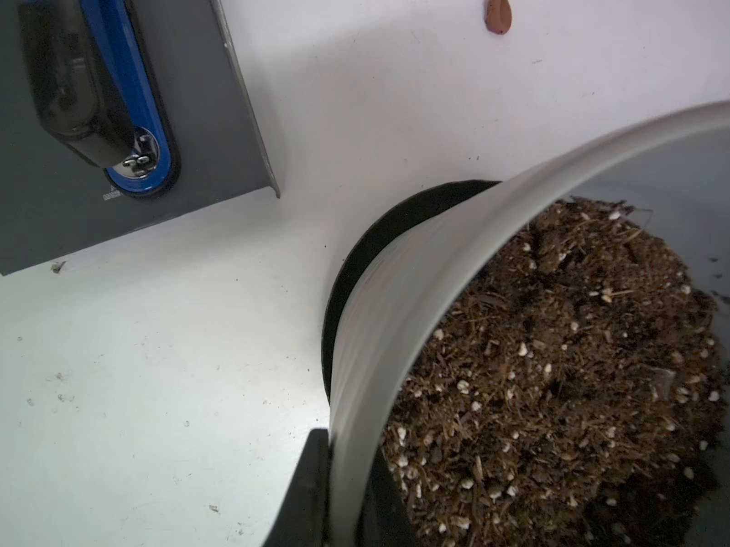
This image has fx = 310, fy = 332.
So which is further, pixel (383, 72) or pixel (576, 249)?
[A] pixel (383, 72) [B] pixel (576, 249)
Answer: A
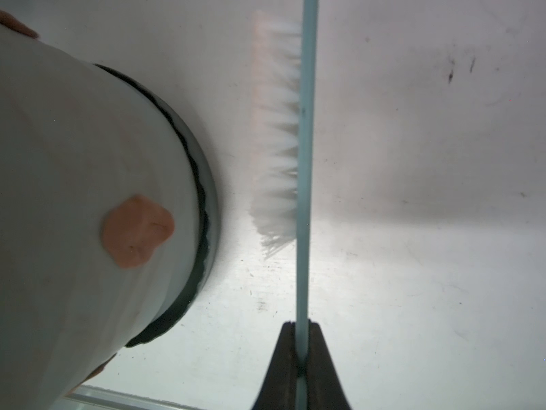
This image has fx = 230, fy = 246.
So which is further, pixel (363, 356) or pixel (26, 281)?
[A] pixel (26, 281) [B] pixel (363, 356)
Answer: B
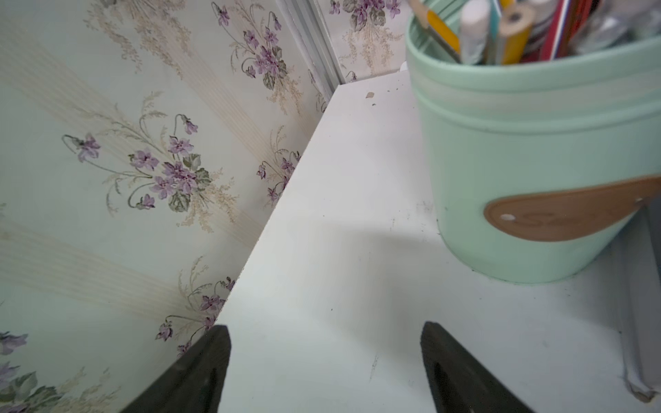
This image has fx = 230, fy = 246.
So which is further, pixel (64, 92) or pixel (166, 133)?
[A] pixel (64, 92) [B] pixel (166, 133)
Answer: B
